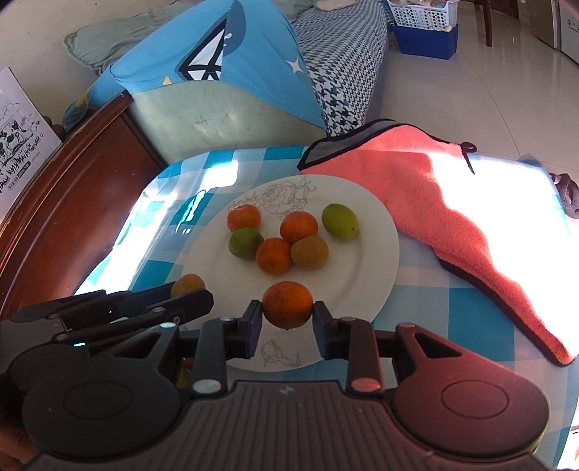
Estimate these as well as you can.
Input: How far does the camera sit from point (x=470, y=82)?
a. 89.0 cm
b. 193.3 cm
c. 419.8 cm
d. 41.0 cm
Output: a.
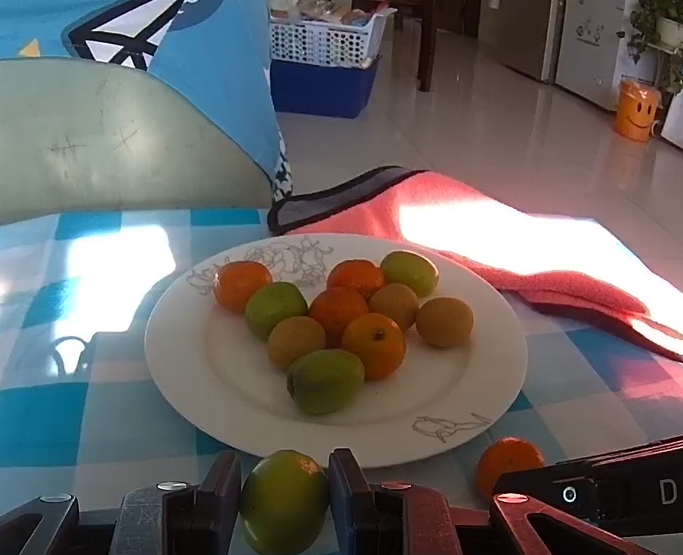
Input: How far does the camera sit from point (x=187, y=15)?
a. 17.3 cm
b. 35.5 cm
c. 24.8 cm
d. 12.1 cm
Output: b.
